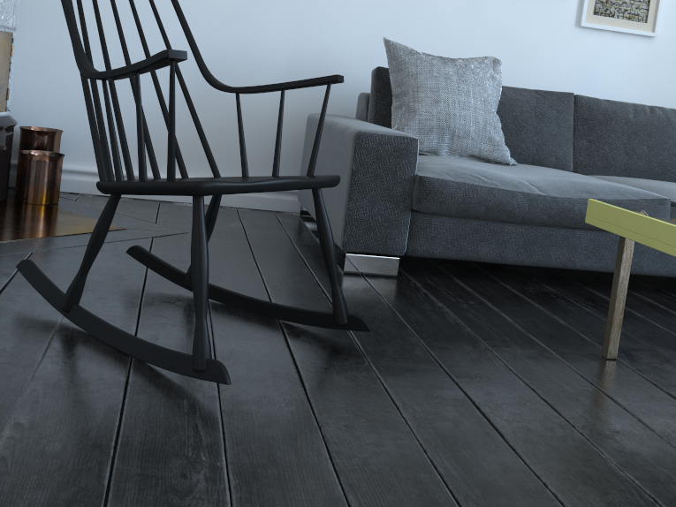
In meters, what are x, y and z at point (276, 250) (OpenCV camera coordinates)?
(-0.22, -0.01, 2.84)

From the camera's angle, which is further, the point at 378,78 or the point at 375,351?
the point at 378,78

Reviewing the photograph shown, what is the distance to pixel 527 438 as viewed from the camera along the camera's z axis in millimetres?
1517

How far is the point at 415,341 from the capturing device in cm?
200

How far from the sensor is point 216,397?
1.52 metres

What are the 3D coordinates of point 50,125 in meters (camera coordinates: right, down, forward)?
(-1.27, -0.56, 3.40)

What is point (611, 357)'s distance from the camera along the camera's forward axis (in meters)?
2.06

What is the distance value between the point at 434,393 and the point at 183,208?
204 centimetres

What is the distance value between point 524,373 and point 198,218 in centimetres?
86

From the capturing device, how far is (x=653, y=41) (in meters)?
3.86

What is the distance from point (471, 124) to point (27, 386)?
6.70 ft

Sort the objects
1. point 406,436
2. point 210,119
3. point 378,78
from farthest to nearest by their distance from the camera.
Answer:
1. point 210,119
2. point 378,78
3. point 406,436

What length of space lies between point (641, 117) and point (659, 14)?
697mm

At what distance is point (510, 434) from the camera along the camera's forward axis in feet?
5.01

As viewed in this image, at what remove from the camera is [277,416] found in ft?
4.84

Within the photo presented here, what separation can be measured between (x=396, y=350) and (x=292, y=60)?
1999 mm

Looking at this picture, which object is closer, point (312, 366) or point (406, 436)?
point (406, 436)

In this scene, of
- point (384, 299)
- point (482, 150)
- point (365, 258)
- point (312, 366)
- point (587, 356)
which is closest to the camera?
point (312, 366)

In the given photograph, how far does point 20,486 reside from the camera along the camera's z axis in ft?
3.77

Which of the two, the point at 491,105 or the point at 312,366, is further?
the point at 491,105

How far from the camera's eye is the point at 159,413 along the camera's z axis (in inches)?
56.0

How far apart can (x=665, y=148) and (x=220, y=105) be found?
2.05 metres

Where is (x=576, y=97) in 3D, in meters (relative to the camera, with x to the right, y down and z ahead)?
(1.09, -0.71, 3.48)
